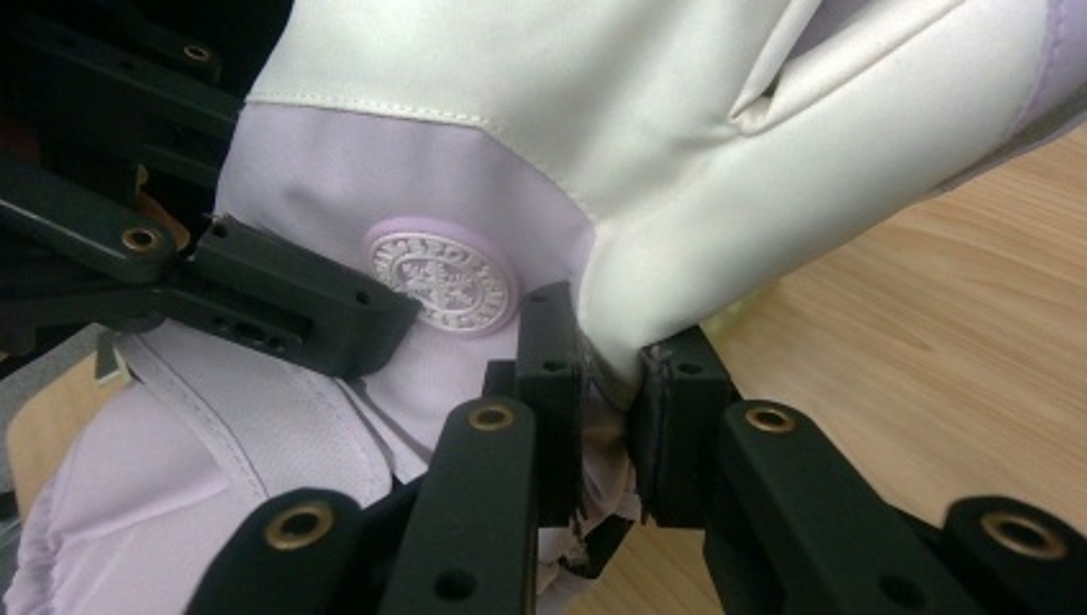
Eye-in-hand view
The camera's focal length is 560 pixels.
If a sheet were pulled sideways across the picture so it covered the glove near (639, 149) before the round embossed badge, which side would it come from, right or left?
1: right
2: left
1
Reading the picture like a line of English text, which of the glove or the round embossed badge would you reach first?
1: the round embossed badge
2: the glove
1
